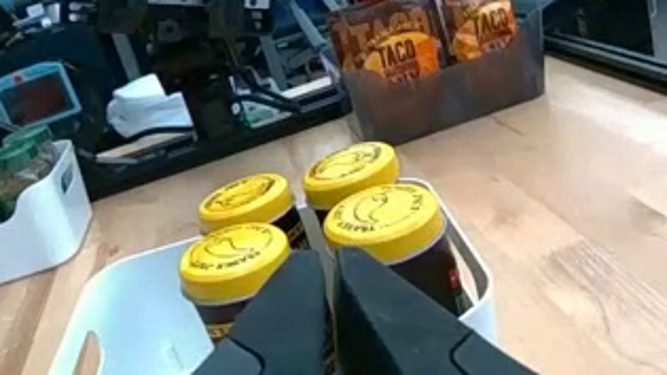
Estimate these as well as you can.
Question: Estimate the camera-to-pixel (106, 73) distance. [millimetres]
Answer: 2713

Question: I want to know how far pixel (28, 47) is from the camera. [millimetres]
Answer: 2603

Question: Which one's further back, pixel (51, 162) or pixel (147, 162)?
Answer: pixel (147, 162)

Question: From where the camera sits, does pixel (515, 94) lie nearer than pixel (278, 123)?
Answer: Yes

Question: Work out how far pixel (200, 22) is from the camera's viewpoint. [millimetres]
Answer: 580

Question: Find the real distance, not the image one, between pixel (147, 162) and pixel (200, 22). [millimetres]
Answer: 217

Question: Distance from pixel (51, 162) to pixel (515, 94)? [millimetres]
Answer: 433

